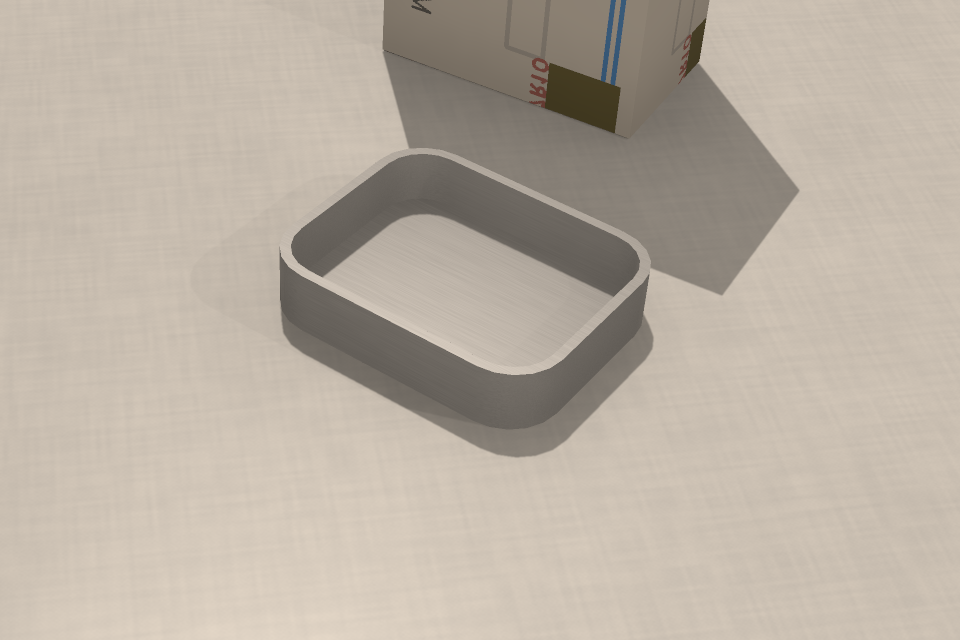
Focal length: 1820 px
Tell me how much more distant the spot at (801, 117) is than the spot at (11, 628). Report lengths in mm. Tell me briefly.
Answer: By about 188 millimeters.
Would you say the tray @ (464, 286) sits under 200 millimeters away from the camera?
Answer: No.
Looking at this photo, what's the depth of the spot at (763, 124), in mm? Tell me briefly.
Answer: Its depth is about 616 millimeters.
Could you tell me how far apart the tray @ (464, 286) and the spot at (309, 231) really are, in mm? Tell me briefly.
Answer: About 48 millimeters, straight-line.
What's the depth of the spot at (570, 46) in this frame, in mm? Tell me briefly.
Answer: Looks like 594 millimeters.
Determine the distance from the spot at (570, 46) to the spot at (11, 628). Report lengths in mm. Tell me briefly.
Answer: I'd say 269 millimeters.
